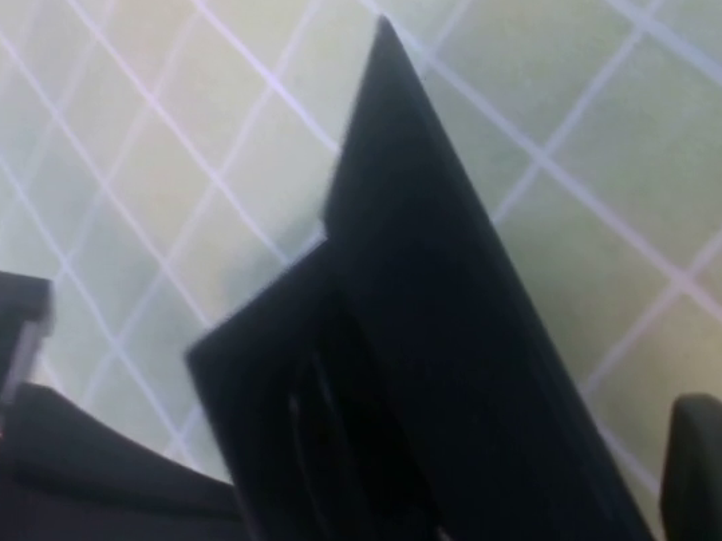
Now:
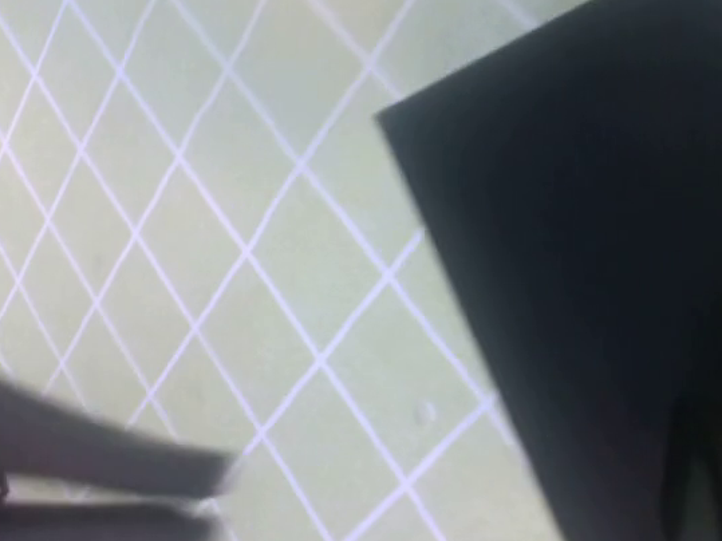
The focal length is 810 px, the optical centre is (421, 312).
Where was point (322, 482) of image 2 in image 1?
out of view
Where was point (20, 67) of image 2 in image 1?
out of view
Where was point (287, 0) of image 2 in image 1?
[136, 255]
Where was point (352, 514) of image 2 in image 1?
out of view
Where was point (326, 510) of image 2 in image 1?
out of view
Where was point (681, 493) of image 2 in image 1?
on the gripper
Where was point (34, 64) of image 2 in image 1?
out of view
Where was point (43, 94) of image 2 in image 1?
out of view
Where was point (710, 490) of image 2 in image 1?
on the gripper
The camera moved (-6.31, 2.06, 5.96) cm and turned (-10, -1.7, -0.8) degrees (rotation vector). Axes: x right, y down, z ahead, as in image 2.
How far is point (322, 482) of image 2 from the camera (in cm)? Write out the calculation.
Same point in image 1: out of view, so can't triangulate
Depth ≈ 27.5 cm
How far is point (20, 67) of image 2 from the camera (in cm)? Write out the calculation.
Same point in image 1: out of view, so can't triangulate
Depth ≈ 38.1 cm
